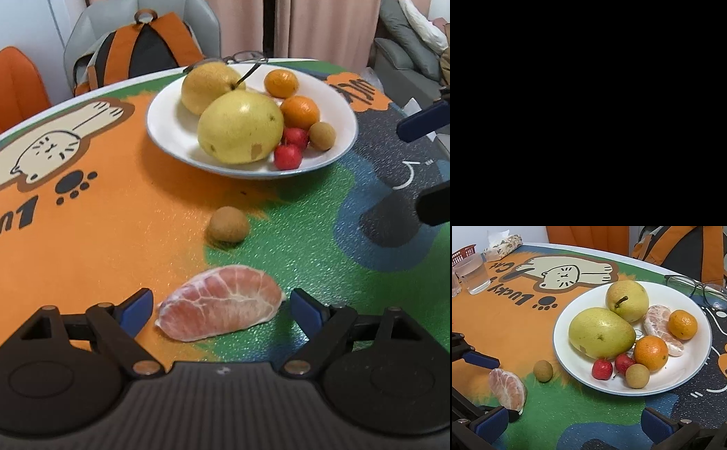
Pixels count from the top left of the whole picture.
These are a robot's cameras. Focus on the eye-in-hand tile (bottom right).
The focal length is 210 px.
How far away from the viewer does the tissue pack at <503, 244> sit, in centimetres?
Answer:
67.6cm
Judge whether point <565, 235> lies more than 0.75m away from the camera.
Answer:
Yes
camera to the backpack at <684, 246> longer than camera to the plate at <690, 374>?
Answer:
Yes
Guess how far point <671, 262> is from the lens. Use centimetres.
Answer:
58.7cm
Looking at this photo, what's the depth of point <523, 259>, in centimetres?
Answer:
62.3cm
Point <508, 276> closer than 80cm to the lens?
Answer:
Yes
